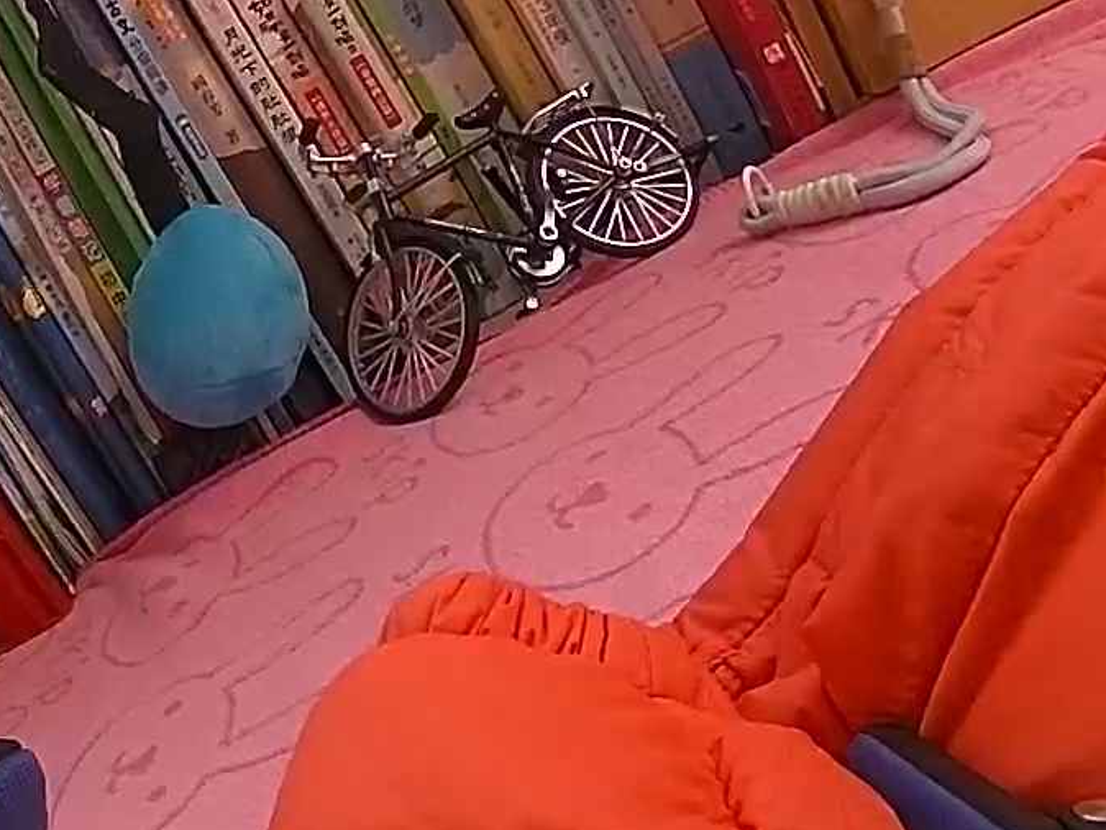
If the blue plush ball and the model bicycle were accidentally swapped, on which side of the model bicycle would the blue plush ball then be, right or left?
right
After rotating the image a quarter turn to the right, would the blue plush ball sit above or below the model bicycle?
above
